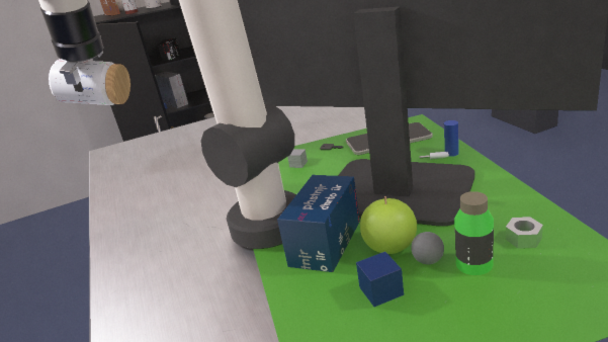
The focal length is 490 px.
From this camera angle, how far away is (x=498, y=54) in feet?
1.981

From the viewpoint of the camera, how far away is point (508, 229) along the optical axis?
604 mm

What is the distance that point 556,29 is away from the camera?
56.2cm

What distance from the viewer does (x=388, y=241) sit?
0.597 meters

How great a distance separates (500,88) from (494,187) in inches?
6.85

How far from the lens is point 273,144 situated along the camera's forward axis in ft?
2.142

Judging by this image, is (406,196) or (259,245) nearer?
(259,245)

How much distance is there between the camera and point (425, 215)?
67.9cm

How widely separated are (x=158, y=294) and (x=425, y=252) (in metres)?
0.340

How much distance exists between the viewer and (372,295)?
0.543 metres

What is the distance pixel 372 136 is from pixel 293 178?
0.208 meters

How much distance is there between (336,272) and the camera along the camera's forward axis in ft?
2.026

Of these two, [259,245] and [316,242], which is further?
[259,245]

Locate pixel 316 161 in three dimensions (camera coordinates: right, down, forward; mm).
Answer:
(23, -17, 915)

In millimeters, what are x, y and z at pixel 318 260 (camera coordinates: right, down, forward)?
(18, 112, 618)

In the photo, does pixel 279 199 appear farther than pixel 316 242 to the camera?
Yes

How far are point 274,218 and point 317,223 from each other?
0.117 metres
